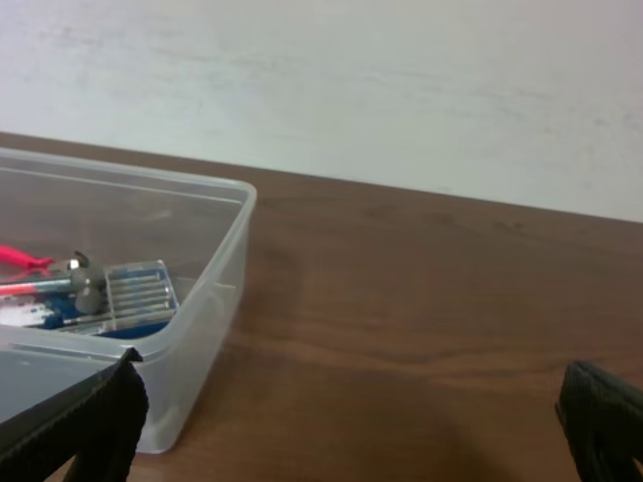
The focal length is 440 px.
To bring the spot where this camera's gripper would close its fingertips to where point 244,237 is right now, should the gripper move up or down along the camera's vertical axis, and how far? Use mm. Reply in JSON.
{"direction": "up", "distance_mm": 37}

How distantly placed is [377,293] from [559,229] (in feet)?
0.991

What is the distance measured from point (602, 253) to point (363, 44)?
38.1 cm

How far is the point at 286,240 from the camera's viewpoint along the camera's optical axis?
18.43 inches

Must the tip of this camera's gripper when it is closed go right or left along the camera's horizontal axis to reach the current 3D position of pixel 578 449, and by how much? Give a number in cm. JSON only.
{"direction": "right", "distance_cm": 4.6}

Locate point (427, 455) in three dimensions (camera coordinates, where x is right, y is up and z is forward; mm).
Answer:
(66, -133, 265)

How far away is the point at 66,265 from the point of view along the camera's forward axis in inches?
15.20

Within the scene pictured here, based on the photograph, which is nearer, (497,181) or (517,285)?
(517,285)

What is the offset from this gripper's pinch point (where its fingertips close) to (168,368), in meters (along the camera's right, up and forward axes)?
(-0.082, -0.030, 0.127)

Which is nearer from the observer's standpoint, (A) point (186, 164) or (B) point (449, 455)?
(B) point (449, 455)

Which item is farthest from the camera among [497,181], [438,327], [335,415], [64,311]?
[497,181]

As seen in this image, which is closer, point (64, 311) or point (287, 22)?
point (64, 311)

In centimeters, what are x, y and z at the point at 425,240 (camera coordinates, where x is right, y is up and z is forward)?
(12.0, 0.1, 49.4)

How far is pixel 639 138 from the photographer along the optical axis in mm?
519

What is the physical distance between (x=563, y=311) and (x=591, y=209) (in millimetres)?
251

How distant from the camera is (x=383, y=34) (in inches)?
19.71

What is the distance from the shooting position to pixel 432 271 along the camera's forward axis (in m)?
0.441

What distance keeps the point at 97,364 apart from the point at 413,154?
1.521ft

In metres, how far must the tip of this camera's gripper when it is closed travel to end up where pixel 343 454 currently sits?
0.192

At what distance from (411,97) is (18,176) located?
41.5 cm

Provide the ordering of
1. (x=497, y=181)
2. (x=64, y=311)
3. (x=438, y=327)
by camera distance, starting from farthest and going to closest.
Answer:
(x=497, y=181) → (x=438, y=327) → (x=64, y=311)

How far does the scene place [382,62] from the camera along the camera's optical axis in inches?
20.35

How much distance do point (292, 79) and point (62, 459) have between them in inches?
20.66

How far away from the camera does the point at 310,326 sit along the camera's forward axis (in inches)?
14.08

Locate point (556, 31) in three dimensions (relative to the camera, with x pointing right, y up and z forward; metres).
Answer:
(0.268, 0.239, 0.474)

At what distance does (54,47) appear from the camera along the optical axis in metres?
0.569

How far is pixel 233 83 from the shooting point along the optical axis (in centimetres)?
55.6
